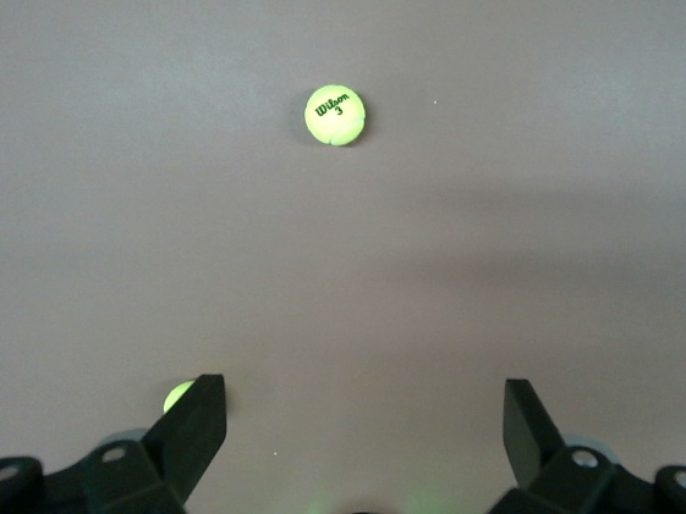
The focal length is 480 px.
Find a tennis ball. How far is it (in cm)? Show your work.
Pixel: (335, 114)
Edge pixels: (305, 114), (365, 114)
Apparent size = 365 - 305 = 60 px
Actual size ≈ 6.7 cm
Distance = focal length · actual size / apparent size = 480 · 6.7 / 60 = 53.6 cm
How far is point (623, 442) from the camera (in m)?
0.691
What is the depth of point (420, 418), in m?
0.665
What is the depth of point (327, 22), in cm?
56.2
